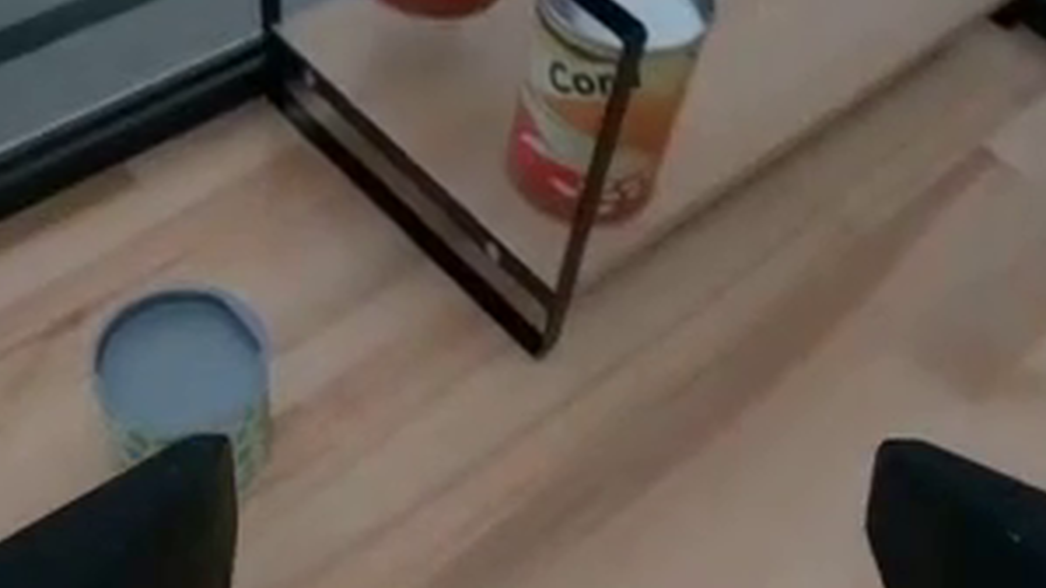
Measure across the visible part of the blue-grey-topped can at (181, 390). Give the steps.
Physical span: about 6.0 cm
Edge pixels: (96, 390), (267, 390)
Apparent span = 267 - 96 = 171 px
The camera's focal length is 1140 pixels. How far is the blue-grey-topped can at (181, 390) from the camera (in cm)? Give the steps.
Distance from the camera = focal length * physical span / apparent span = 1140 * 6.0 / 171 = 40.0 cm
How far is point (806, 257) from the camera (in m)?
0.552
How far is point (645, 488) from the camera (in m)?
0.466
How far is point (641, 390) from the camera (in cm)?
49.5
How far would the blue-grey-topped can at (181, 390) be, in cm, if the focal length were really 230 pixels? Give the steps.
Distance from the camera = focal length * physical span / apparent span = 230 * 6.0 / 171 = 8.1 cm
